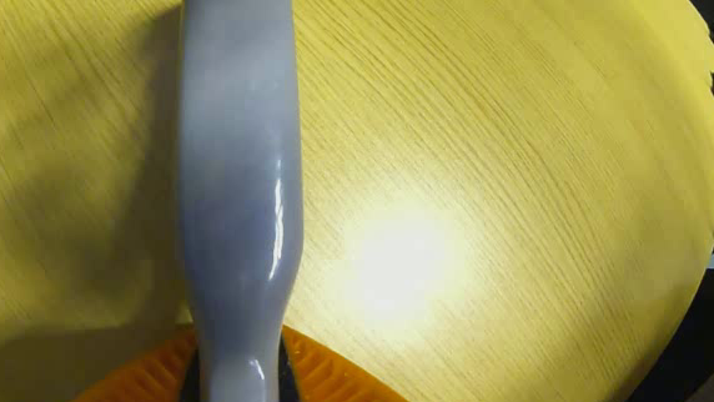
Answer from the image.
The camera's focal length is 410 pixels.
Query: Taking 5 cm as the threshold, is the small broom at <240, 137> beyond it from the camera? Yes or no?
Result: yes
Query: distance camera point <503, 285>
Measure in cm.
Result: 16.6 cm
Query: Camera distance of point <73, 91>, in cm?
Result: 11.3 cm
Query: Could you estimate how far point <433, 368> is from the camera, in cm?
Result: 15.0 cm
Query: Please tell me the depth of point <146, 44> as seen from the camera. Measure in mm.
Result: 126 mm
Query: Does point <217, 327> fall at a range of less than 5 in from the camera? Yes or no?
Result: yes
